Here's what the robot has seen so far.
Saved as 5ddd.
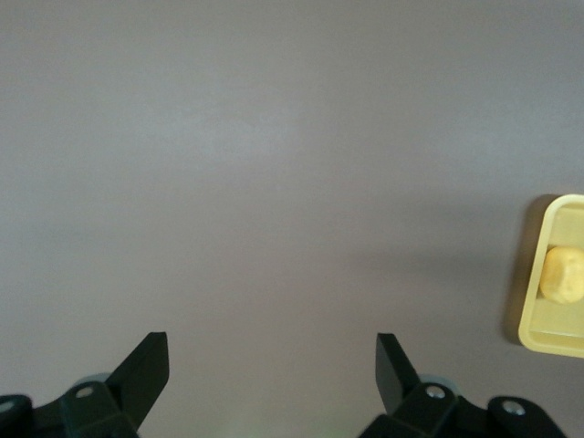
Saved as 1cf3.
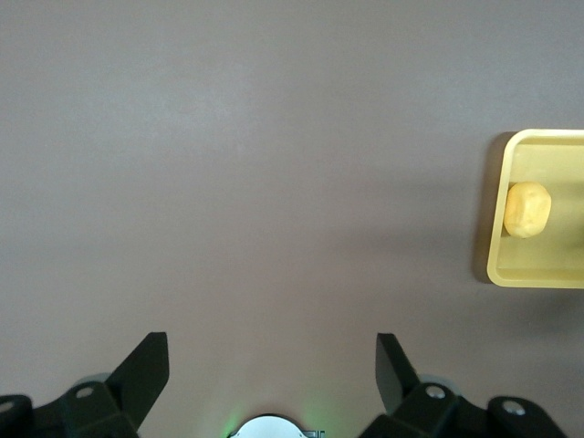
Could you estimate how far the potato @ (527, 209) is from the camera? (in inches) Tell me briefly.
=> Somewhere near 21.9 inches.
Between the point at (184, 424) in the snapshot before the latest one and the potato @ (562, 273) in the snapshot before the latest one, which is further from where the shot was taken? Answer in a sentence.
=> The point at (184, 424) in the snapshot before the latest one is deeper.
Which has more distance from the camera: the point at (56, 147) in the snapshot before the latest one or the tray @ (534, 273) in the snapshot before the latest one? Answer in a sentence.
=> That would be the point at (56, 147) in the snapshot before the latest one.
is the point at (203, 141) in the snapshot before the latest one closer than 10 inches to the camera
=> no
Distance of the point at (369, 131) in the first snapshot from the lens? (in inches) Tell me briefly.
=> 22.9 inches.
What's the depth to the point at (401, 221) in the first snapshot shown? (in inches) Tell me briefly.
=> Looks like 23.6 inches.
